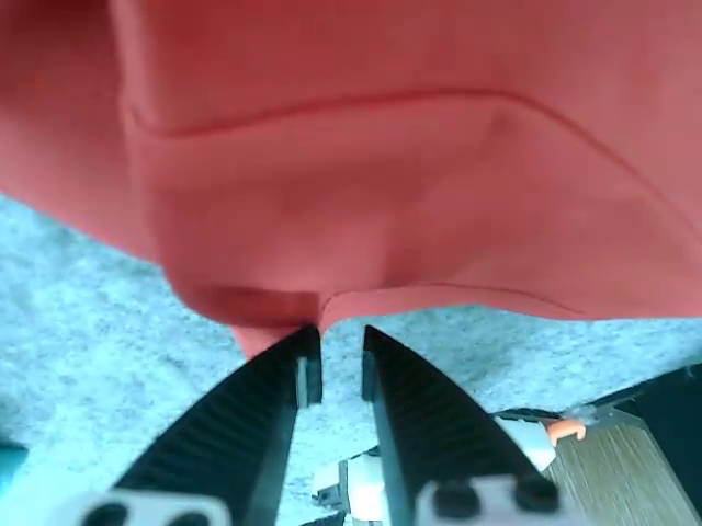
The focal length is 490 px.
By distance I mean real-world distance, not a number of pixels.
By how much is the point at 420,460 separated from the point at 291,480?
185 millimetres

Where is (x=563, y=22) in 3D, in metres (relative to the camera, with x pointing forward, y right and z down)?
(0.094, 0.040, -0.045)

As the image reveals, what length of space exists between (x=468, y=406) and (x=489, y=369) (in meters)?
0.102

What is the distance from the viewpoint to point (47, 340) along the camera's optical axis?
5.50 inches

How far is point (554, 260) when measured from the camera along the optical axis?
0.141 metres

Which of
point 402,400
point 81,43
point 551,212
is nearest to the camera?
point 81,43

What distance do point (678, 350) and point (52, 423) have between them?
0.813 feet

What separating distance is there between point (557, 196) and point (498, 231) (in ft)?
0.053

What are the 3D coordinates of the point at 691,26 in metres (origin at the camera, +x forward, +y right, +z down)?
(0.100, 0.070, -0.048)

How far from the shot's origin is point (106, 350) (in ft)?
0.484

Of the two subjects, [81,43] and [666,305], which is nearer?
[81,43]

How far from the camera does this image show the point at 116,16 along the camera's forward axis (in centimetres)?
7.9

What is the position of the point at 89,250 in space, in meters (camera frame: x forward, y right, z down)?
(0.118, -0.062, -0.003)

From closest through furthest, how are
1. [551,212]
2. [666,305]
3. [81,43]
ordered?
[81,43] → [551,212] → [666,305]

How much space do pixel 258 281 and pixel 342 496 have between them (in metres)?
0.198

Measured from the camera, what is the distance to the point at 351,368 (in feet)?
0.587

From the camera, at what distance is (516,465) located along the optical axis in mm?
84

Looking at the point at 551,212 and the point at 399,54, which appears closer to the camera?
the point at 399,54

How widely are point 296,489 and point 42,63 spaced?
0.773 feet

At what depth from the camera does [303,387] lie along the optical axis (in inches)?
4.65

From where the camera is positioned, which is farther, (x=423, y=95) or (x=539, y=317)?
(x=539, y=317)

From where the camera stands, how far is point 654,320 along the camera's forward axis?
18.9cm

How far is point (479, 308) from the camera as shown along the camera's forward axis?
6.42 inches
